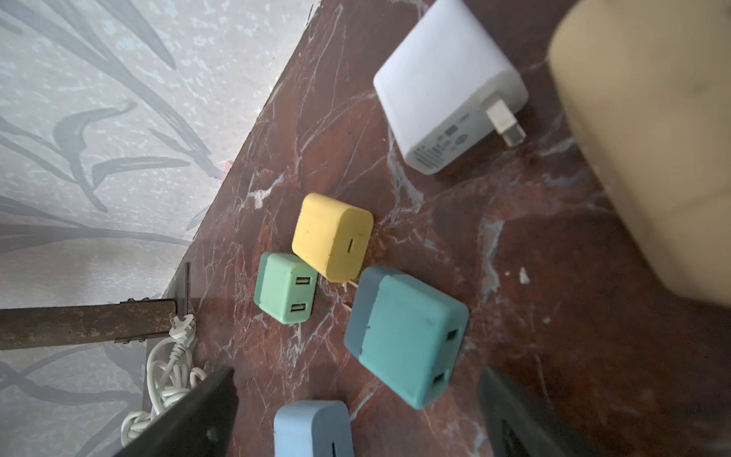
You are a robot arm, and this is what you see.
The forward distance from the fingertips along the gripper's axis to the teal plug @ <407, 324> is 1.6 centimetres.
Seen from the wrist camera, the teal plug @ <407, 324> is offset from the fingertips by 2.0 centimetres to the right.
